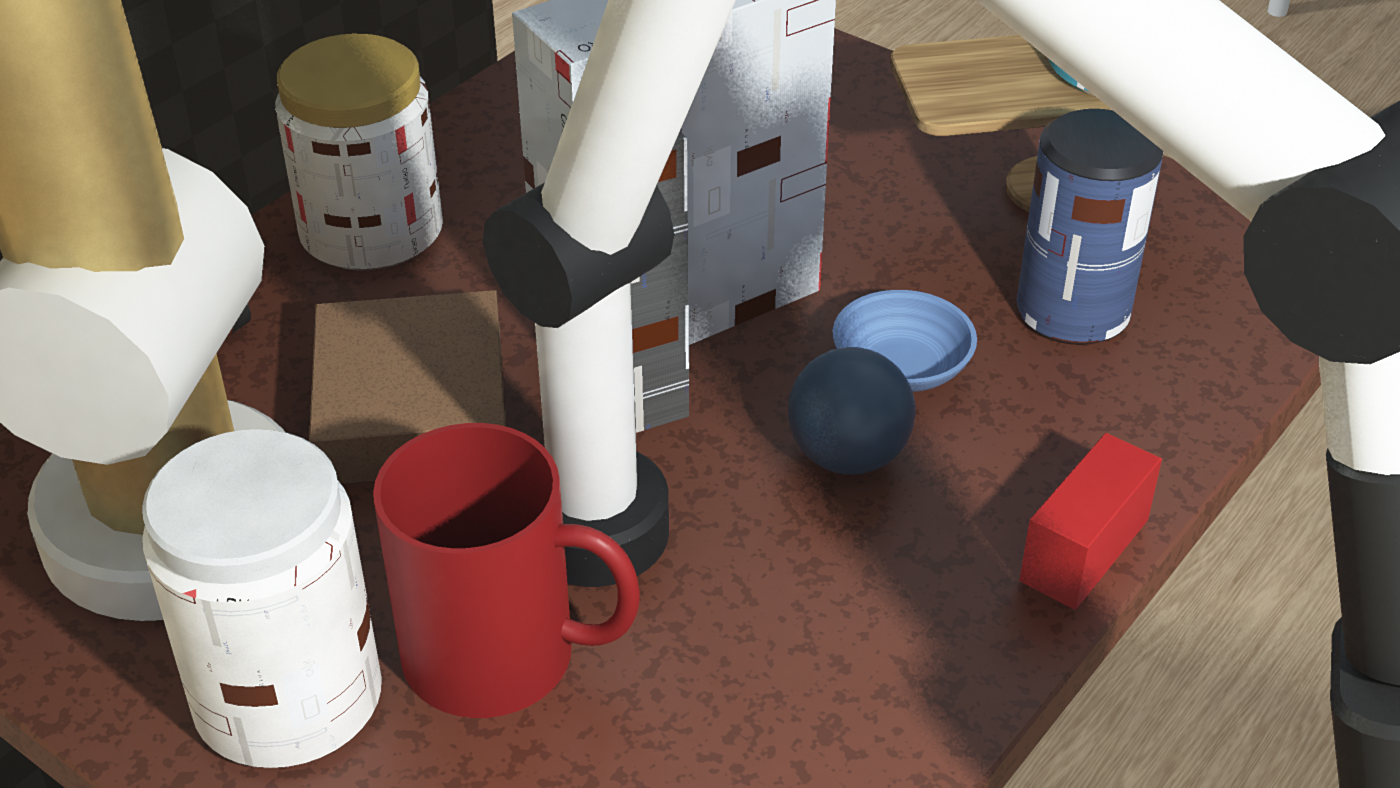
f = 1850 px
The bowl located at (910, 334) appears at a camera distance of 105.8 centimetres.
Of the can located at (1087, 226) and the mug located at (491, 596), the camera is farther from the can.
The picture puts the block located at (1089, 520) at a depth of 89.1 centimetres.
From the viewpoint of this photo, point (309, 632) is 78.5 centimetres away.
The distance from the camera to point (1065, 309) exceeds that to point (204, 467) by 25.1 centimetres.
